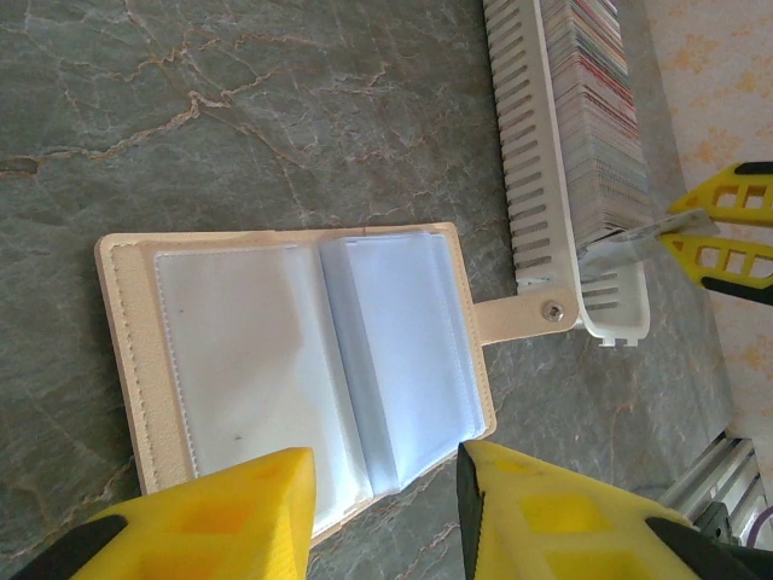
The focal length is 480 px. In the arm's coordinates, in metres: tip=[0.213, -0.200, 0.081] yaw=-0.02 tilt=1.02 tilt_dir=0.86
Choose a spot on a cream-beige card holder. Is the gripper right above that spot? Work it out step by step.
Cream-beige card holder: pixel (303, 363)
Going straight down, the gripper lands at: (232, 453)
Error right in the picture ~ 0.023 m
Error up in the picture ~ 0.028 m
Picture right, in the arm's axes = (cos(yaw), sin(yaw)) = (cos(-0.02), sin(-0.02)) = (1.000, -0.020)
Picture up, in the arm's axes = (-sin(yaw), cos(yaw)) = (0.020, 1.000)
Move = error right * picture right + error up * picture up = 0.023 * (1.000, -0.020) + 0.028 * (0.020, 1.000) = (0.024, 0.028) m
Target = tip + move = (0.213, -0.200) + (0.024, 0.028) = (0.237, -0.172) m
Length of the move = sqrt(0.024**2 + 0.028**2) = 0.037 m
Lined up (within 0.02 m)? 0.037 >= 0.02, so no
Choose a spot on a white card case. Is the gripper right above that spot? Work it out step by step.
White card case: pixel (568, 157)
Going straight down, the gripper lands at: (232, 453)
Error right in the picture ~ 0.166 m
Error up in the picture ~ 0.148 m
Picture right, in the arm's axes = (cos(yaw), sin(yaw)) = (cos(-0.02), sin(-0.02)) = (1.000, -0.020)
Picture up, in the arm's axes = (-sin(yaw), cos(yaw)) = (0.020, 1.000)
Move = error right * picture right + error up * picture up = 0.166 * (1.000, -0.020) + 0.148 * (0.020, 1.000) = (0.169, 0.145) m
Target = tip + move = (0.213, -0.200) + (0.169, 0.145) = (0.382, -0.055) m
Length of the move = sqrt(0.169**2 + 0.145**2) = 0.223 m
Lined up (within 0.02 m)? 0.223 >= 0.02, so no
